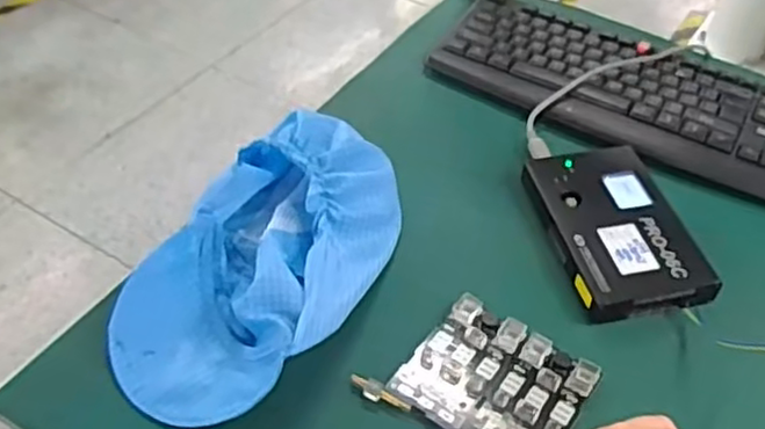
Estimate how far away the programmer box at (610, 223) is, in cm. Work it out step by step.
Edges: (526, 161), (714, 298)
Real size ≈ 18.5 cm
Size in pixels = sqrt((714 - 526)^2 + (298 - 161)^2) = 233 px
Focal length ≈ 760 px
Distance from the camera = focal length * real size / size in pixels = 760 * 18.5 / 233 = 60.3 cm
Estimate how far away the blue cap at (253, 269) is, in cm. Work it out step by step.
Edges: (373, 144), (136, 409)
Real size ≈ 25.8 cm
Size in pixels = sqrt((373 - 136)^2 + (409 - 144)^2) = 356 px
Distance from the camera = focal length * real size / size in pixels = 760 * 25.8 / 356 = 55.1 cm
